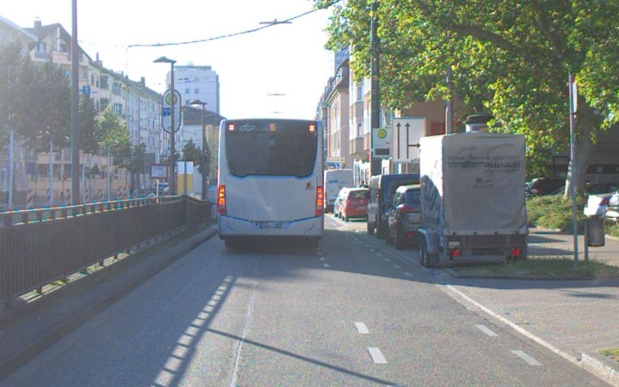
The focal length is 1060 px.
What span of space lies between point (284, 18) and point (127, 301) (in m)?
36.8

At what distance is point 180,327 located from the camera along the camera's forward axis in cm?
1166

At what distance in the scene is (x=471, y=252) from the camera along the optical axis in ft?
66.4

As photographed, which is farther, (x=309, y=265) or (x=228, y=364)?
(x=309, y=265)

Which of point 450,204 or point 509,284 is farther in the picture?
point 450,204

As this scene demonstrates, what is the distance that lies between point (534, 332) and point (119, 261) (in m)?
7.98

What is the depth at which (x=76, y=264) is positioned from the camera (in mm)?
14183

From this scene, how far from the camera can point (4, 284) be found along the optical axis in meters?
10.4

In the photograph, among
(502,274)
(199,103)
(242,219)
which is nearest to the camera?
(502,274)

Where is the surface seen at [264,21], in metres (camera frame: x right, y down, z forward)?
(-2.14, -7.72, 49.76)

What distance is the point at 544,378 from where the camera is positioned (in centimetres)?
879

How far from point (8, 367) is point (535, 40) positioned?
99.7 ft

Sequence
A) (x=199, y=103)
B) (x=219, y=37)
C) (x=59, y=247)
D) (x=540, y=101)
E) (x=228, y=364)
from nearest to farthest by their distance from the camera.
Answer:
(x=228, y=364) < (x=59, y=247) < (x=540, y=101) < (x=199, y=103) < (x=219, y=37)

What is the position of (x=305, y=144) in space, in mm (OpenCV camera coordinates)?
(-105, -1084, 24531)

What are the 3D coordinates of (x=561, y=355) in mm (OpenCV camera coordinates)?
(2388, 1465, 10110)

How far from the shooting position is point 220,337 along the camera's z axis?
35.5 ft

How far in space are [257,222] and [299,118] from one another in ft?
8.18

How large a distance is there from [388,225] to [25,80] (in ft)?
87.4

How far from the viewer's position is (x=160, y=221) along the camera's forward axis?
2412 cm

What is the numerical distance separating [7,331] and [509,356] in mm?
4747

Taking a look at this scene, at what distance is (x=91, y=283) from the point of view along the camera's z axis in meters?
14.4

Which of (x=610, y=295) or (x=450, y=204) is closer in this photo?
(x=610, y=295)

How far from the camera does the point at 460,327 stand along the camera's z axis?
11982mm
